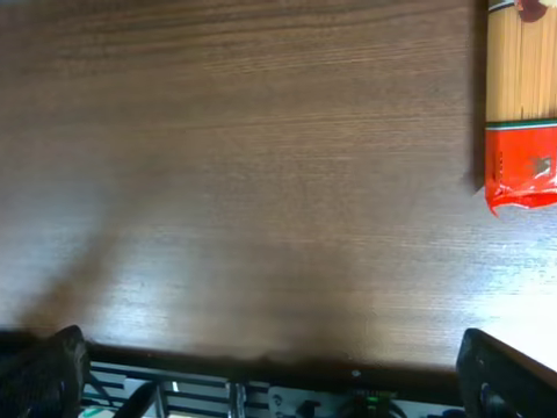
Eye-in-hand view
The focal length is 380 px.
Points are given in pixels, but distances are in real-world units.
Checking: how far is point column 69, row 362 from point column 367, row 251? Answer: About 280 mm, straight-line.
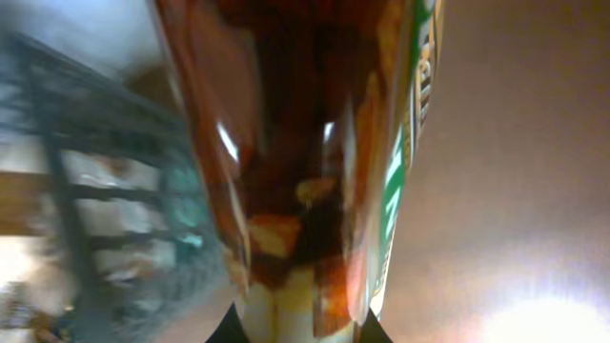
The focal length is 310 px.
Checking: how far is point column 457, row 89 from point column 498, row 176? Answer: About 116 mm, straight-line.
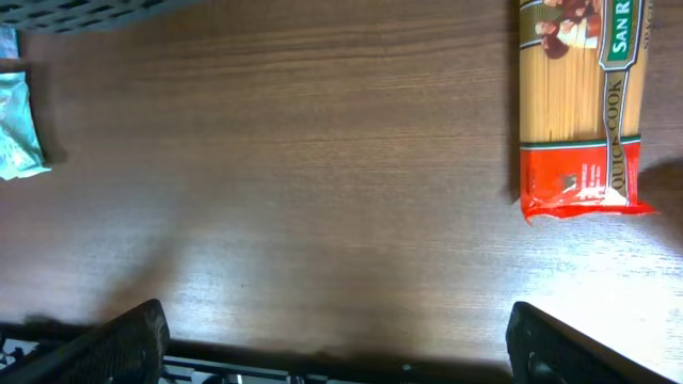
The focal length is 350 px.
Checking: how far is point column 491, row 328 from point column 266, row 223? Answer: About 251 mm, straight-line.
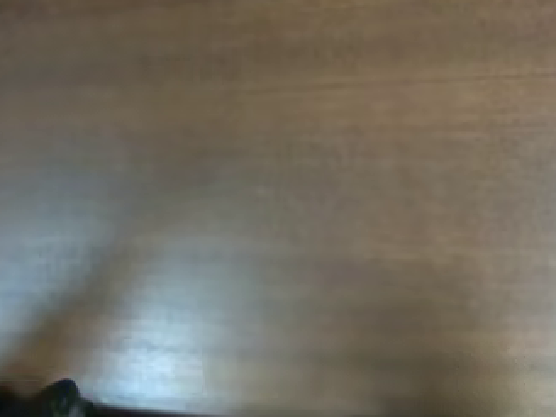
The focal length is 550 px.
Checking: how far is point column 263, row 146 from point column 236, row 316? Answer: About 126 mm, straight-line.
